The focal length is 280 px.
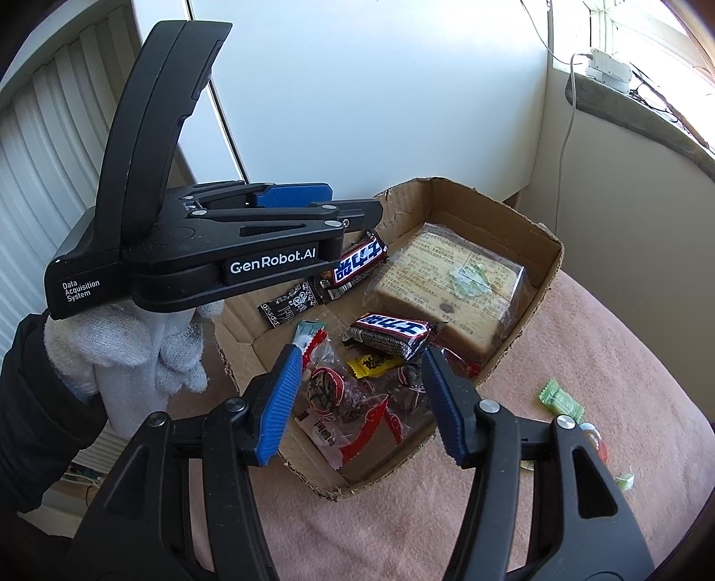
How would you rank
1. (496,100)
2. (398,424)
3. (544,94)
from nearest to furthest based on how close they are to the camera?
(398,424) → (496,100) → (544,94)

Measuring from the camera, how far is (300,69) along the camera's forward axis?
18.1 centimetres

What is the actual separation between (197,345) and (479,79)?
446 millimetres

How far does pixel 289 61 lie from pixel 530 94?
47.7 cm

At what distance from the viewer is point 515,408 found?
170 mm

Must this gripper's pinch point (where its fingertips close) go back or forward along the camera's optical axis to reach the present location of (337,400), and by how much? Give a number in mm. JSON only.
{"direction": "forward", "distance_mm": 26}

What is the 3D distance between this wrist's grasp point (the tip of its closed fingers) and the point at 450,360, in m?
0.077

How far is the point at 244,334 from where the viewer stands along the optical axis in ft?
0.737

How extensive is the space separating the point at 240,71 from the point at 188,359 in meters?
0.208

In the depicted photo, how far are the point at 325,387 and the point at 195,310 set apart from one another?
92mm

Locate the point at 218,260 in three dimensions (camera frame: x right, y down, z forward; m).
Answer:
(-0.043, -0.007, 0.077)

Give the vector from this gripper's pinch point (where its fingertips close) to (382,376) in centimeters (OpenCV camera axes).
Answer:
(1.5, 2.7, 4.7)

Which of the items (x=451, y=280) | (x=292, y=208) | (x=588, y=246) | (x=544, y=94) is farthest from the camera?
(x=588, y=246)

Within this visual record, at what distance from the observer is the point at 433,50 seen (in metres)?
0.227

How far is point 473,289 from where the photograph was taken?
0.650 ft

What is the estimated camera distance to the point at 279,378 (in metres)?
0.092

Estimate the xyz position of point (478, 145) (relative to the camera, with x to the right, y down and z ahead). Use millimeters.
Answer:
(195, -221, 377)

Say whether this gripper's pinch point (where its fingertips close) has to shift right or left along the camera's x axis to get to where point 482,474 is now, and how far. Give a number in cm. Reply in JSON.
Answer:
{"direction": "right", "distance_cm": 2.9}

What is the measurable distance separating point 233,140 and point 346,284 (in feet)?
0.532

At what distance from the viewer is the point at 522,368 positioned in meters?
0.189

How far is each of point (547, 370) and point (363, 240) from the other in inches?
8.07

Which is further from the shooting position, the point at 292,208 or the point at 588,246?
the point at 588,246

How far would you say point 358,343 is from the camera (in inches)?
8.54

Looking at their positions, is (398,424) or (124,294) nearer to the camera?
(124,294)

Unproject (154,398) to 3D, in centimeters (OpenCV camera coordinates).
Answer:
(-11.1, 6.4, 10.9)

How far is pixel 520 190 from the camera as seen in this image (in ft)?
1.987

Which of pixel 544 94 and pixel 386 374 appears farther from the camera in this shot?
pixel 544 94
